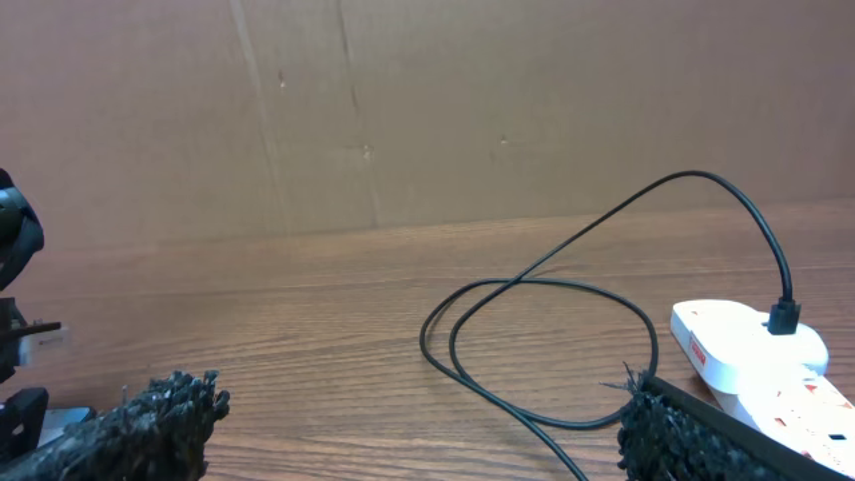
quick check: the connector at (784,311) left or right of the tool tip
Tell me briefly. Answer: To reach the connector at (784,311), the hand has to go right.
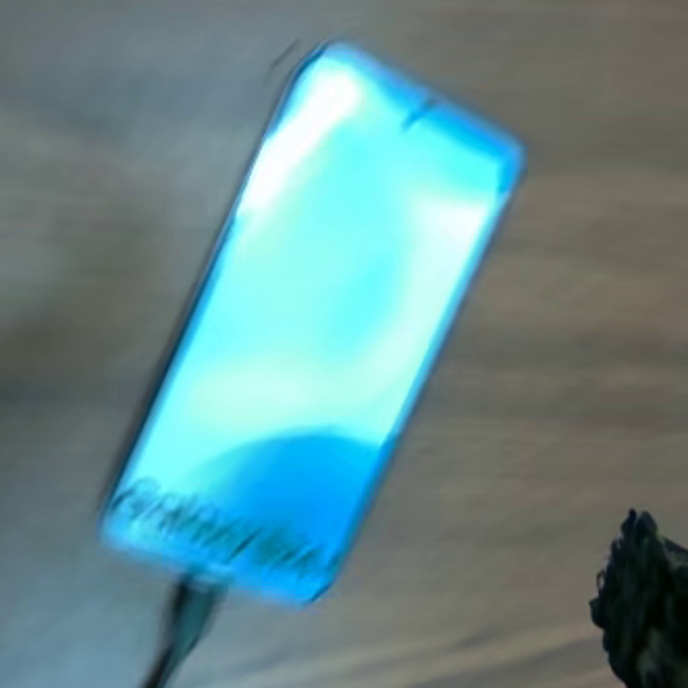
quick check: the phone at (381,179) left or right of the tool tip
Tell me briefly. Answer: To reach the phone at (381,179), the hand has to go right.
